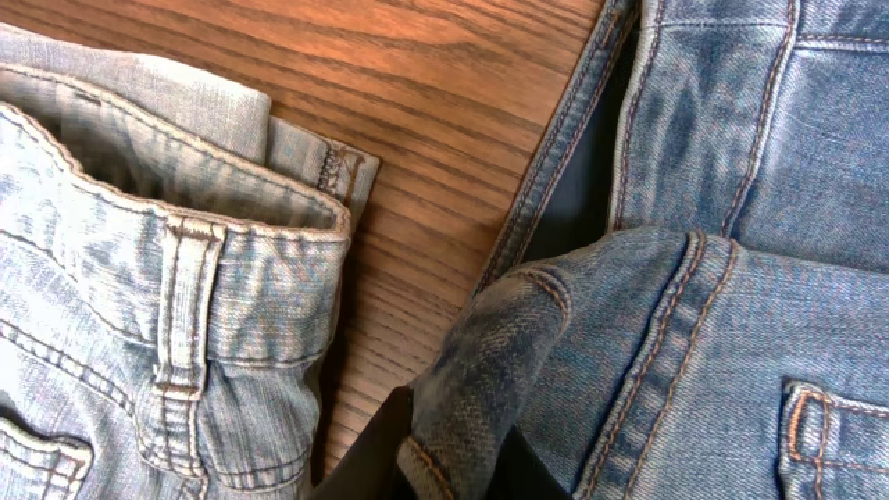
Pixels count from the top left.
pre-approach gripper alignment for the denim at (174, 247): 0.063 m to the left and 0.027 m up
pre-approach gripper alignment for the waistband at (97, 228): 0.082 m to the left and 0.030 m up
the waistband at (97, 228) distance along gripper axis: 0.027 m
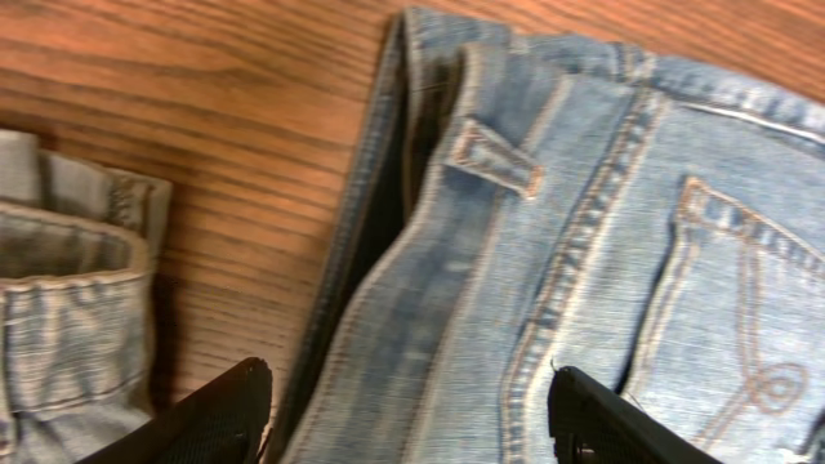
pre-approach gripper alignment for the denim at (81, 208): 0.111 m to the left and 0.018 m up
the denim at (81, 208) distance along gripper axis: 0.058 m
